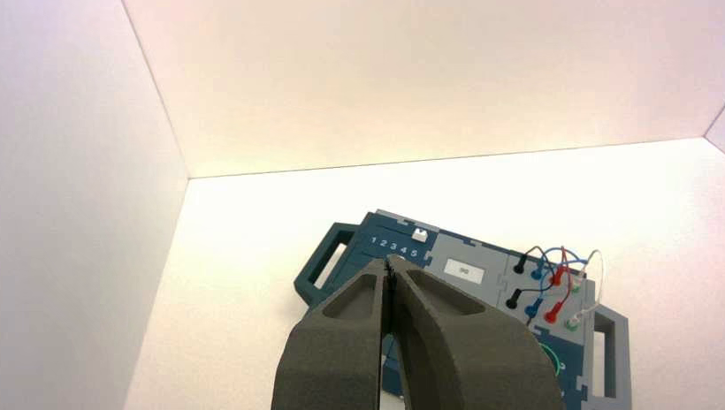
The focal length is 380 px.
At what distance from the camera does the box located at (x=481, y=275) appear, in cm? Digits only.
50
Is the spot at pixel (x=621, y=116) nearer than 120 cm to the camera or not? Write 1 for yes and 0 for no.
1
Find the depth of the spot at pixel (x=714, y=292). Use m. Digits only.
0.57
